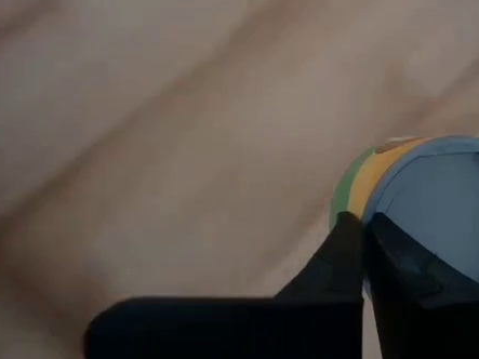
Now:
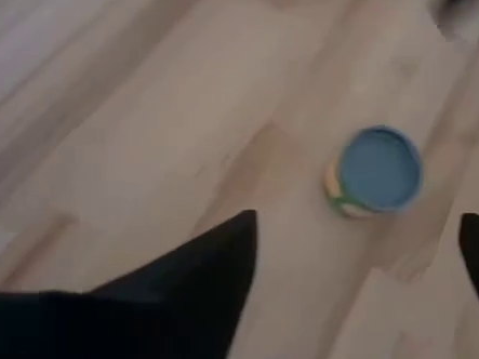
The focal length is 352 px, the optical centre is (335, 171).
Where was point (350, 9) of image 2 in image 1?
out of view
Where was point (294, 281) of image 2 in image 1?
[283, 163]
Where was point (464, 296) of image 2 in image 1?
hidden
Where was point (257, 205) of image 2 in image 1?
[268, 70]
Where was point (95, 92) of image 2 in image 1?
out of view
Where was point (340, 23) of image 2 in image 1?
out of view
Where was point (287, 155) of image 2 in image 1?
[316, 25]
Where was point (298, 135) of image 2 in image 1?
[336, 8]
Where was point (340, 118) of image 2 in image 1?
[387, 6]
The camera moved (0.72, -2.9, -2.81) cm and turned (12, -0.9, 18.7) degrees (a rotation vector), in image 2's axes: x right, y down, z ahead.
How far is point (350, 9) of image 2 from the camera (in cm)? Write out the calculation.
Same point in image 1: out of view, so can't triangulate
Depth by eye ≈ 35.7 cm
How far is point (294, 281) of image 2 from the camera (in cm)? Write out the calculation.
Same point in image 1: (283, 163)
Lens distortion: small
With the camera's turn undone = (283, 163) rotated by (-12, 0.9, -18.7) degrees = (300, 253)
Parallax in y = 253 − 281 = -28 px
Pixels from centre = 253 − 171 = 82 px
Depth = (focal length × move down − pixels from centre × move ahead) / parallax = (352 × (-2.9) − 82 × (-2.81)) / (-28) = (-1020.8 − (-230.42)) / (-28) = -790.38 / (-28) = 28.2 cm
